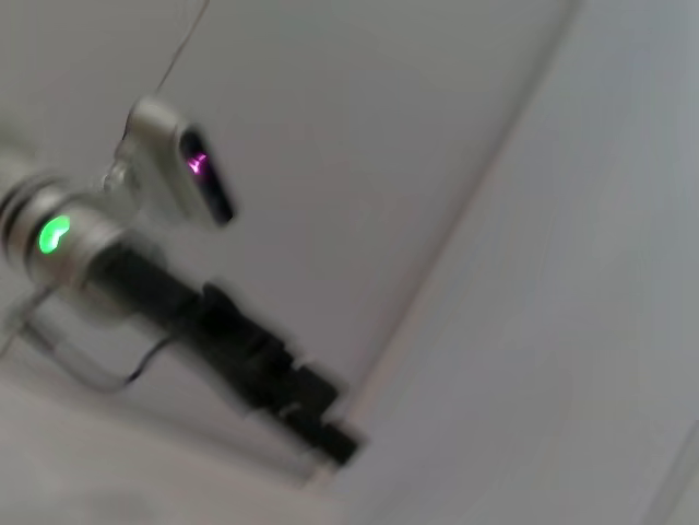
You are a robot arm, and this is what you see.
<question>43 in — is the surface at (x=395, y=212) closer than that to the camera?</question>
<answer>yes</answer>
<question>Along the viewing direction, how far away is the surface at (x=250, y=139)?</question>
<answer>It's 677 mm away.</answer>
